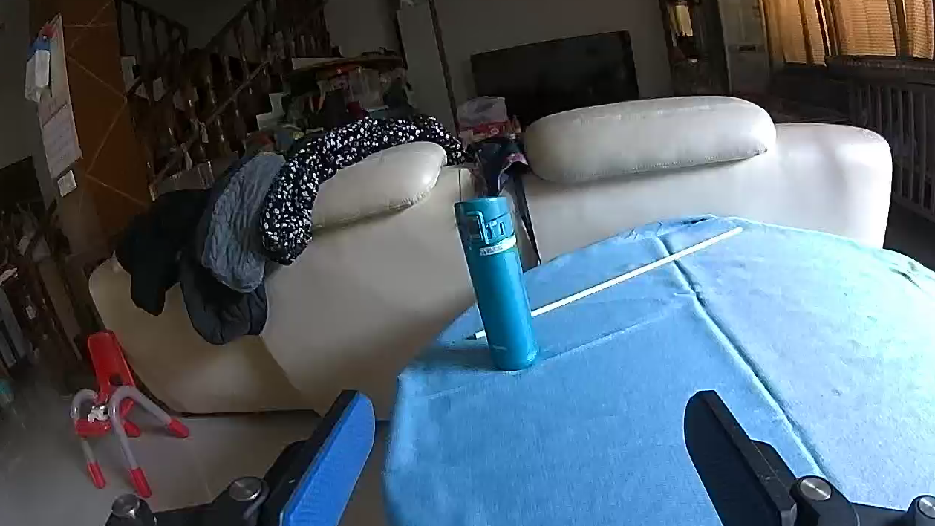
What distance is the thin white stick at (x=638, y=272) from the camera at in inches? Answer in JSON.
=> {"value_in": 30.4}
Tell me if the teal bottle at (x=501, y=284) would slide into a 0.9 inches opening without touching the sides. Answer in JSON.
=> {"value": false}
I want the one farther from the camera, the blue cloth at (x=787, y=359) or the cream sofa at (x=676, y=157). Answer in JSON.
=> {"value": "cream sofa"}
